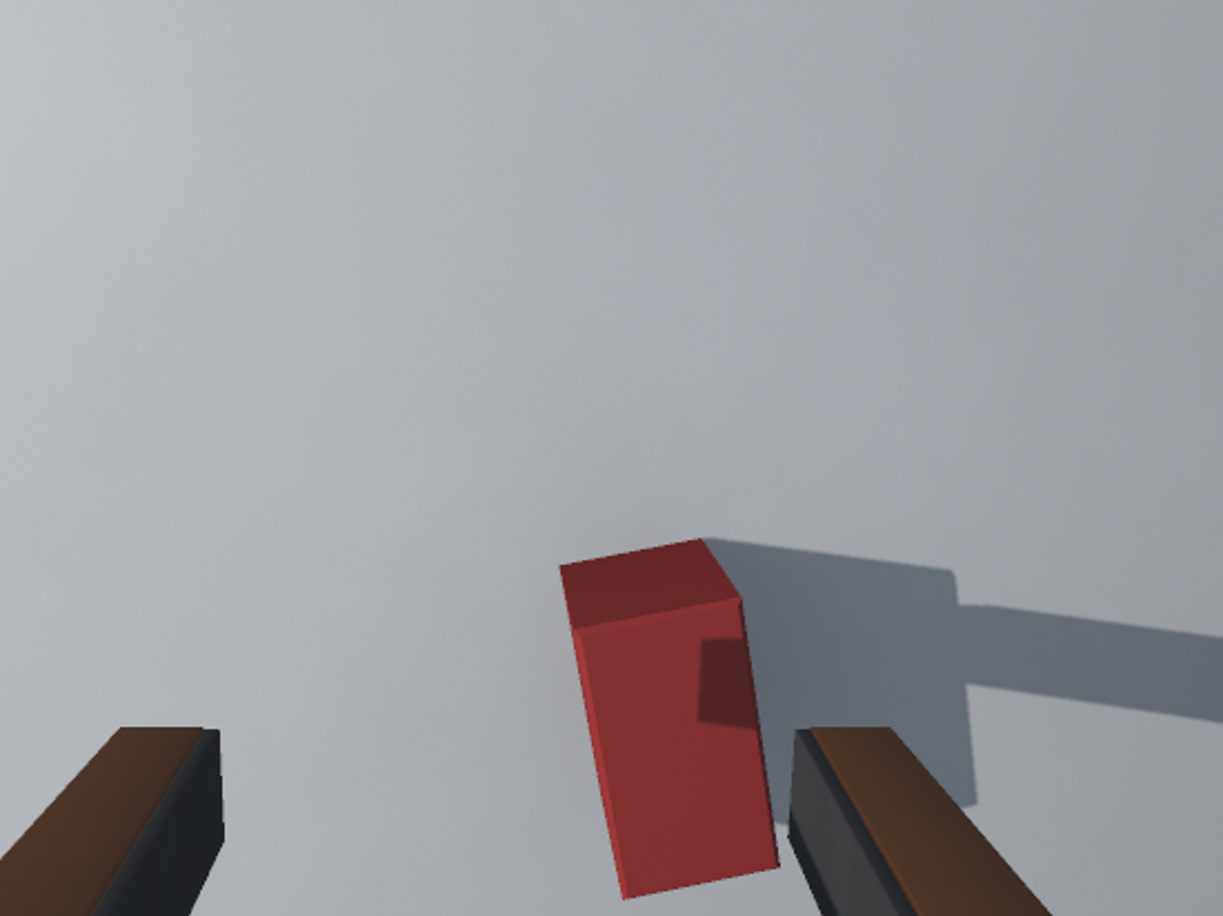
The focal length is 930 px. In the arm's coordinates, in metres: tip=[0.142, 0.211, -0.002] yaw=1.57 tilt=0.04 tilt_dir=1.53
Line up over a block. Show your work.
Block: pixel (672, 717)
Where the gripper would land: (497, 548)
Offset right in the image ≈ 0.027 m
Offset up in the image ≈ -0.018 m
Image right, in the arm's axes = (cos(yaw), sin(yaw)) = (cos(1.57), sin(1.57)) = (0.001, 1.000)
Image up, in the arm's axes = (-sin(yaw), cos(yaw)) = (-1.000, 0.001)
Move = offset right × image right + offset up × image up = 0.027 × (0.001, 1.000) + (-0.018) × (-1.000, 0.001) = (0.018, 0.027) m
Goal = tip + move = (0.142, 0.211) + (0.018, 0.027) = (0.160, 0.238) m
Distance to move = √(0.018² + 0.027²) = 0.032 m
Lined up before the move (within 0.02 m)? 0.032 ≥ 0.02, so no
